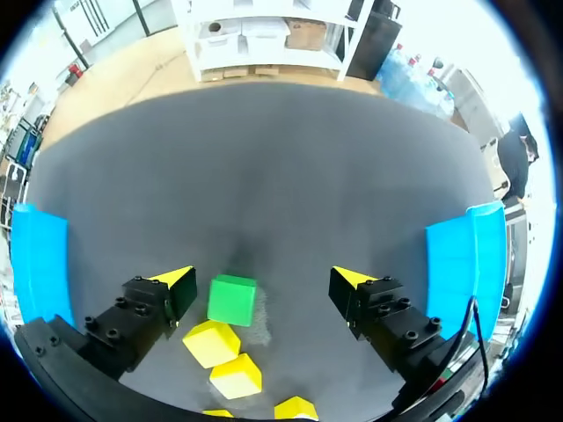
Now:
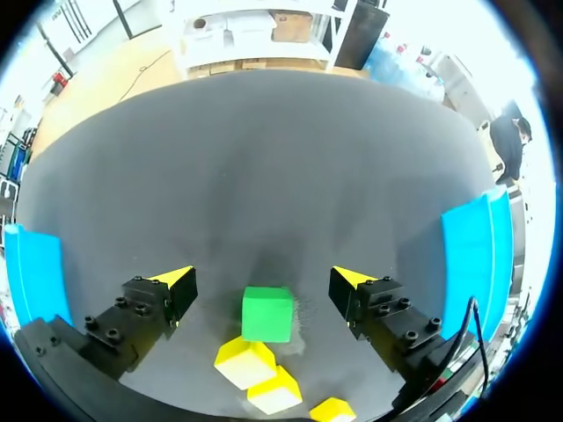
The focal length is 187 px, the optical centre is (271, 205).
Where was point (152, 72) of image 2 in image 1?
[167, 71]
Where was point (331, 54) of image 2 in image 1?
[343, 64]
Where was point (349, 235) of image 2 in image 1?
[322, 236]
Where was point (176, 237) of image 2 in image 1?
[167, 225]
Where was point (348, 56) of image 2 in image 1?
[360, 66]
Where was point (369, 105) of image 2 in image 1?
[359, 115]
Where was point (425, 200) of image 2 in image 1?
[410, 209]
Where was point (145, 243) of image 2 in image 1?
[141, 229]
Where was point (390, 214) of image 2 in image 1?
[368, 221]
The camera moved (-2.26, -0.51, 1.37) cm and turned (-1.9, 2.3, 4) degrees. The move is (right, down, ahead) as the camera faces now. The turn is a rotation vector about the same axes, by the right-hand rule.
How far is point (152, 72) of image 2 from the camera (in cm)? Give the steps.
In image 1: (167, 71)
Lens distortion: too large to triangulate
Estimated depth: about 103.5 cm
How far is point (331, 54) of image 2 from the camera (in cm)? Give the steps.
In image 1: (343, 64)
Lens distortion: too large to triangulate
Estimated depth: about 95.6 cm
